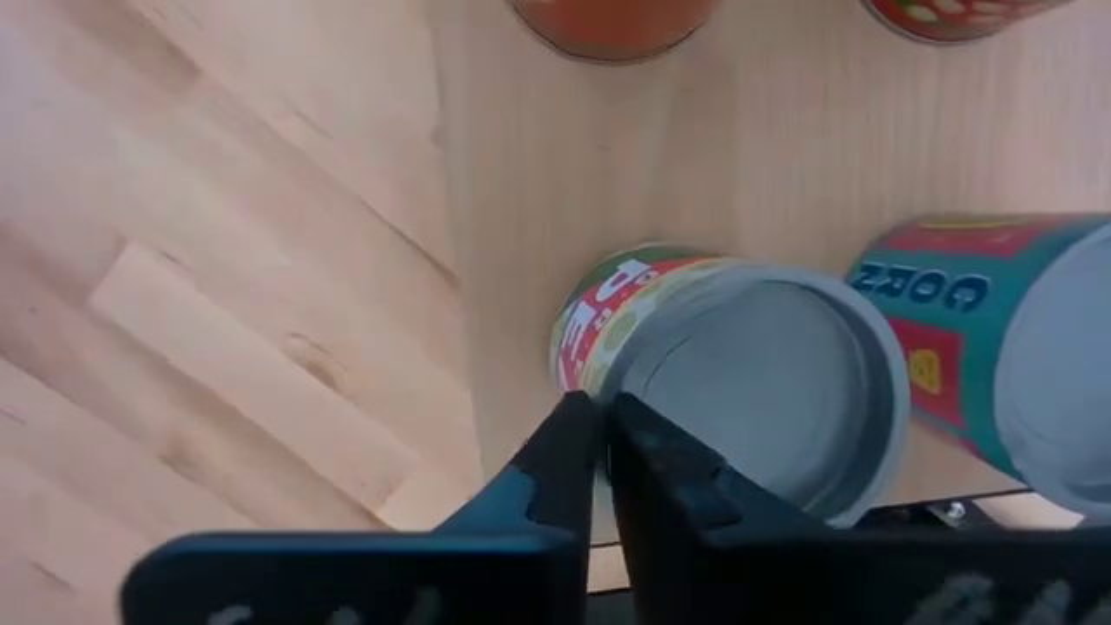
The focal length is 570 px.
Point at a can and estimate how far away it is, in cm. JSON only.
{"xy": [985, 285], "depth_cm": 12.4}
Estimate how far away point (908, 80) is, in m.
0.156
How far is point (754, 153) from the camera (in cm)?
15.6
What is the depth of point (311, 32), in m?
0.279
